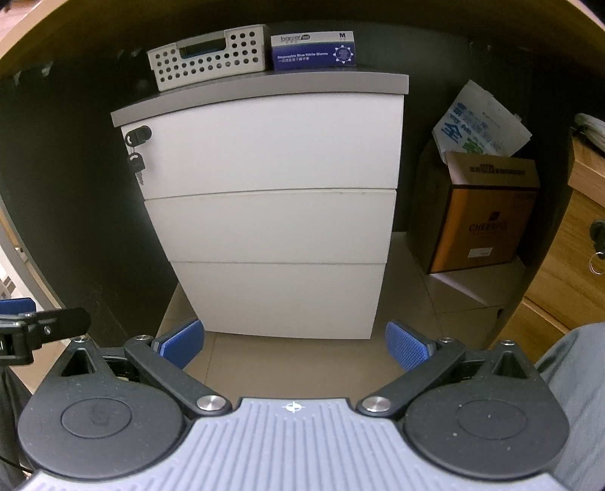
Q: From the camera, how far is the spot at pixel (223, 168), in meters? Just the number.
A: 0.375
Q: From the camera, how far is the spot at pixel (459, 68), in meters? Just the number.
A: 0.584
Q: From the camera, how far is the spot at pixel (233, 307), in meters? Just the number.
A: 0.586
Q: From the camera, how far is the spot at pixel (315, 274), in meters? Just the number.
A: 0.497
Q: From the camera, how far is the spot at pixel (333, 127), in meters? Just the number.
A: 0.324
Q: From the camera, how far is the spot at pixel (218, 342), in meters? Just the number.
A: 0.697
